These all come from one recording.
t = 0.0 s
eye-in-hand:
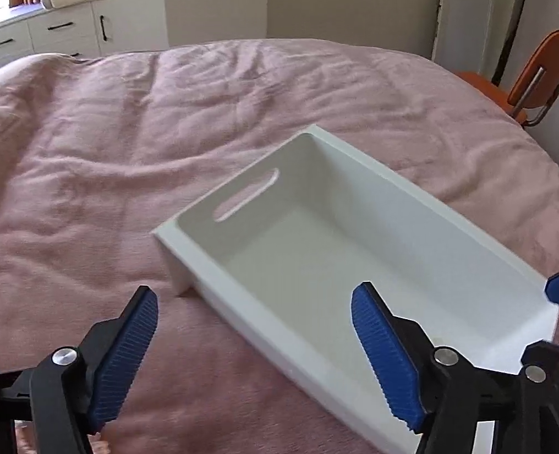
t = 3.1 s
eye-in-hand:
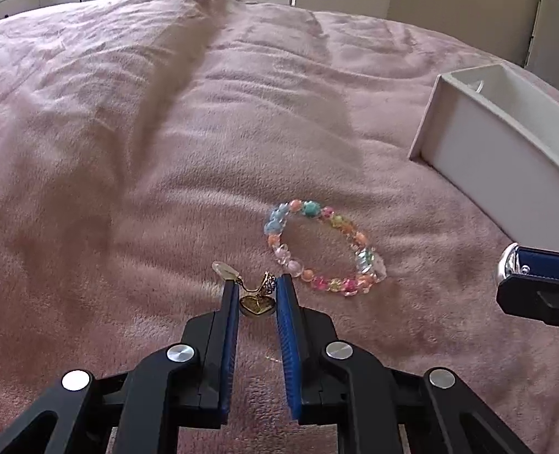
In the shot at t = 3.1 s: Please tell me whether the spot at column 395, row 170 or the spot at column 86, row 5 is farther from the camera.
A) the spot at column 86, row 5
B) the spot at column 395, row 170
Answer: A
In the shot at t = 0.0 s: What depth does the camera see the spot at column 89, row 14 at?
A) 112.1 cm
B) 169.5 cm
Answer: A
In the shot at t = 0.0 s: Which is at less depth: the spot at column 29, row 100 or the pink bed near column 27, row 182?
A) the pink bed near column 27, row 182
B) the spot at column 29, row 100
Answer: A
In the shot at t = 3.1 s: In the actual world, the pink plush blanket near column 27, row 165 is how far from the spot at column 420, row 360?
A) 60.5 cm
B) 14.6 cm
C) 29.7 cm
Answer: C
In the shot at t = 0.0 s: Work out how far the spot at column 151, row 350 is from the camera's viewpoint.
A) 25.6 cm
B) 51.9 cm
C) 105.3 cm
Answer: A
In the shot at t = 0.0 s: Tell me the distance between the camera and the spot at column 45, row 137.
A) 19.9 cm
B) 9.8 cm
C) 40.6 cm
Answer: C
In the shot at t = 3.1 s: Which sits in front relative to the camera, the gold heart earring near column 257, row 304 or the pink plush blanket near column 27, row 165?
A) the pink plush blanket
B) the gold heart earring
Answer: B
